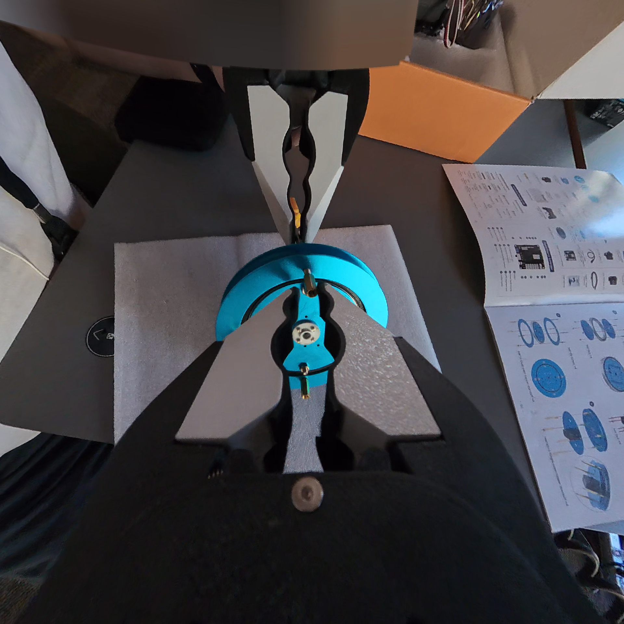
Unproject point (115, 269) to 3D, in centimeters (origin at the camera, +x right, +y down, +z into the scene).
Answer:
(-17.5, -3.8, 23.3)

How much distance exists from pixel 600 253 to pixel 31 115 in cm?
59.0

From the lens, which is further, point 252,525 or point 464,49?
point 464,49

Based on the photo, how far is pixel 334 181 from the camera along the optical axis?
0.181 meters

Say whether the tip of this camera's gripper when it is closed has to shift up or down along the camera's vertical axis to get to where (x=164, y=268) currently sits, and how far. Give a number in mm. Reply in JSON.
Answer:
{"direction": "up", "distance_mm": 27}

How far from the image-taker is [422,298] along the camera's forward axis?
282mm

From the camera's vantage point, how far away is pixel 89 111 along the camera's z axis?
1.117 meters

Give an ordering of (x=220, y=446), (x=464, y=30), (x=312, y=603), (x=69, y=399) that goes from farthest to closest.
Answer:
(x=464, y=30) → (x=69, y=399) → (x=220, y=446) → (x=312, y=603)

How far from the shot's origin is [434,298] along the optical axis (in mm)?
285

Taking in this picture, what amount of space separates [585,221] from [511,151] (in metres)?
0.144

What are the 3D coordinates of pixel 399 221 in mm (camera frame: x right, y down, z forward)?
(104, -107, 310)

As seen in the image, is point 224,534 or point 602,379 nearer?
point 224,534

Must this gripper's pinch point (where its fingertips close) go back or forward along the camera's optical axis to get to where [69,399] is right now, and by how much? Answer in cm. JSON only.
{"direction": "forward", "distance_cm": 4.5}

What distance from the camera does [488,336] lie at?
0.282 m

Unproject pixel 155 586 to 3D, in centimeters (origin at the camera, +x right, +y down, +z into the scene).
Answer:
(-2.4, 4.2, 4.0)

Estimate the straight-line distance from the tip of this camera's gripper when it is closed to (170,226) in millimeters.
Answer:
186

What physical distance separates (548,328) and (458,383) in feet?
0.443

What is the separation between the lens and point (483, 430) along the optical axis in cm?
6.5

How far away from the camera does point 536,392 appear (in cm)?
26.9

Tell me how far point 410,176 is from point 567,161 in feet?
0.925

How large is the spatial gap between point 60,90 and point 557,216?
1801 mm

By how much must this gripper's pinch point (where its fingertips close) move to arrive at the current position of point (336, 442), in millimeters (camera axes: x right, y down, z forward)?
(22, 123, 66)

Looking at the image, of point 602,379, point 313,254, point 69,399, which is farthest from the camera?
point 602,379

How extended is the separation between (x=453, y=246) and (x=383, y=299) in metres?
0.196

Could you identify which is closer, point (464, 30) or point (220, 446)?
point (220, 446)

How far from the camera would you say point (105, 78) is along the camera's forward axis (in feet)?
3.893

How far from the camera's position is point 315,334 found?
0.178 m
